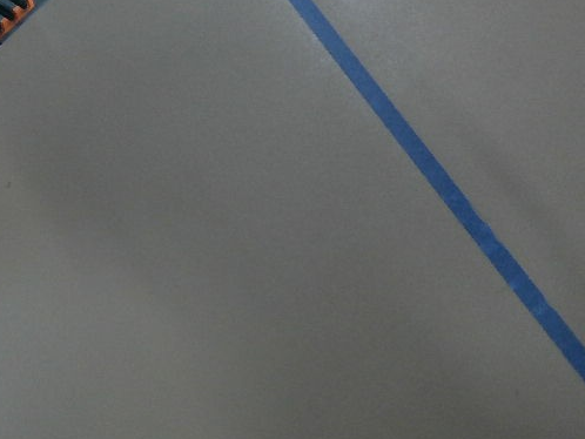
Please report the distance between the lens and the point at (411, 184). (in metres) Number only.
0.284

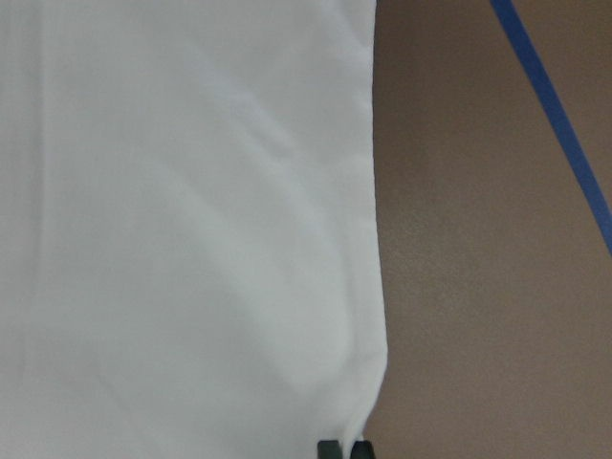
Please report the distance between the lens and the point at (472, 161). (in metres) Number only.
0.217

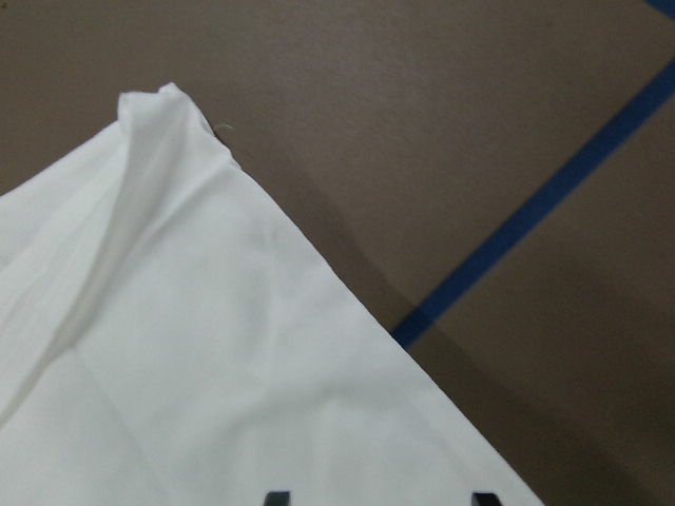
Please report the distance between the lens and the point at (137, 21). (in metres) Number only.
0.276

